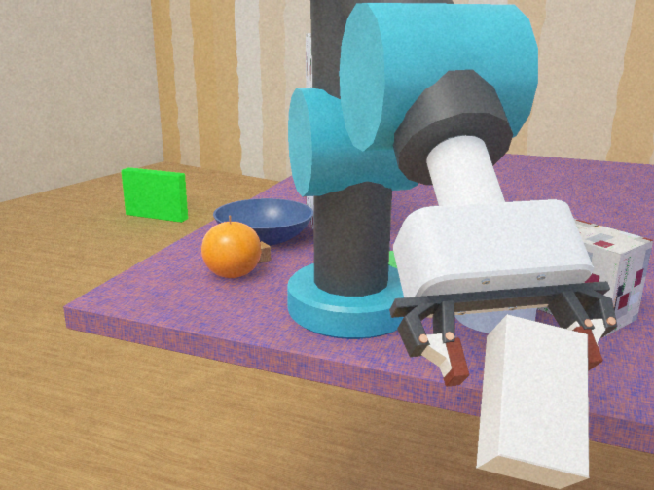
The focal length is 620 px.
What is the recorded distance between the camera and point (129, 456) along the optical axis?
1.45m

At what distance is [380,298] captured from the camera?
2.049 ft

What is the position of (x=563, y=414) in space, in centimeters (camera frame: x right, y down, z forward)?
(12.3, 8.8, 32.4)

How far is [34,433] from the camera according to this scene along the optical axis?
1523mm

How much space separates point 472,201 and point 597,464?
1.30 metres

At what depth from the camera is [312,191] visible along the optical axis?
583mm

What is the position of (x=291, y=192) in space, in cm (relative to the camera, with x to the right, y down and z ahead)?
(-6.4, -9.6, 112.5)

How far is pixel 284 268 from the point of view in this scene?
786 mm

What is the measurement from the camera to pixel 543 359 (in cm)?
33.9

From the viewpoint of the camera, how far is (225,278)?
2.480 ft

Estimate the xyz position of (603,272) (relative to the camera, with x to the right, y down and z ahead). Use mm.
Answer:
(271, 27, 614)

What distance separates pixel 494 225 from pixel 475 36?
138 mm

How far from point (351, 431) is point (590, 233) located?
1.04m

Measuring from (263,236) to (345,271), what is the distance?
0.23 m

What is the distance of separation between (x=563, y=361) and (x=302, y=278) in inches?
14.43

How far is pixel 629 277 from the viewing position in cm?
62.2

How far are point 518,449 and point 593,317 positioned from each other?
109 millimetres

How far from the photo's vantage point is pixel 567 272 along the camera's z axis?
1.186ft
